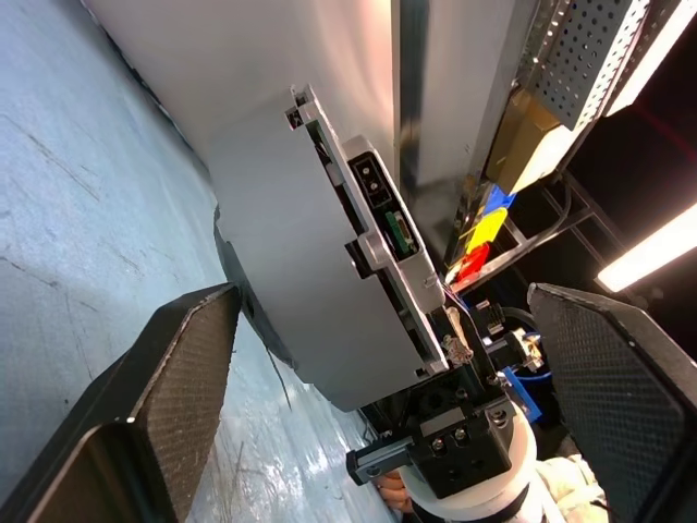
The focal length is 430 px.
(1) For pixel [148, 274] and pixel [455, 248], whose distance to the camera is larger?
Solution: pixel [455, 248]
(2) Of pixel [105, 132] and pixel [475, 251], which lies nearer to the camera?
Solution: pixel [105, 132]
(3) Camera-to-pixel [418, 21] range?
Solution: 67.5 centimeters
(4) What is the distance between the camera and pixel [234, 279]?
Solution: 10.4 centimeters
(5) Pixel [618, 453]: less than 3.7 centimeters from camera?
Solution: no
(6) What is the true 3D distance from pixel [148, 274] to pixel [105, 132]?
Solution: 13.1 centimeters
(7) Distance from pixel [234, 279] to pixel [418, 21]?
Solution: 70.5 centimeters
